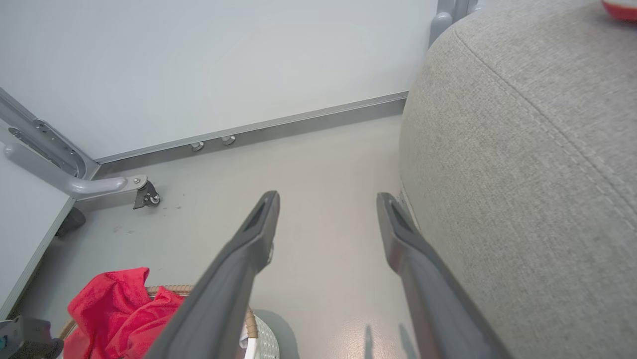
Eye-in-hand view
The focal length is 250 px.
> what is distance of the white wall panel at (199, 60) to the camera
about 503 mm
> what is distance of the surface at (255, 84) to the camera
about 552 mm
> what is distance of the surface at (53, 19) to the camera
about 418 mm
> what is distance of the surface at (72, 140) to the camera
about 635 mm
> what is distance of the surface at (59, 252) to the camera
about 613 mm
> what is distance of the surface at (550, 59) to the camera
about 157 mm
